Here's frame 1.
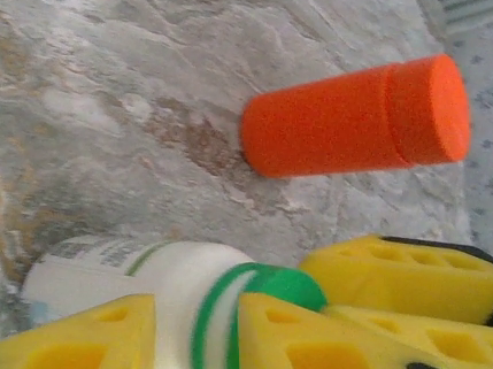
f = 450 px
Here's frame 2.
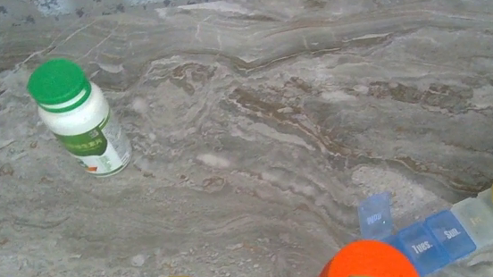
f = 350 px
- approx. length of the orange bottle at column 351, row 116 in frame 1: 118 mm.
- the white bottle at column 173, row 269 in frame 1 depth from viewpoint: 119 mm.
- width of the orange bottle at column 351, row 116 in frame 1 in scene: 49 mm.
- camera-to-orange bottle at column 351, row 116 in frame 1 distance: 217 mm.
